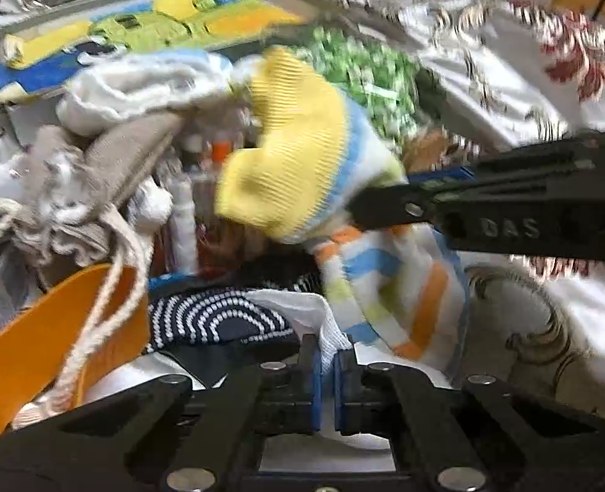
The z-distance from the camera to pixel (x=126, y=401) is 8.3 centimetres.
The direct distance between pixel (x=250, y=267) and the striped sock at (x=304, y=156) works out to 7.8 centimetres.
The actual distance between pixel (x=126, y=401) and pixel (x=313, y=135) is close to 12.4 centimetres.
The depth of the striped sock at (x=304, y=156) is 17.3 centimetres.
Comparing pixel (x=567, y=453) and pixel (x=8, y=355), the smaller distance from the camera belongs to pixel (x=567, y=453).
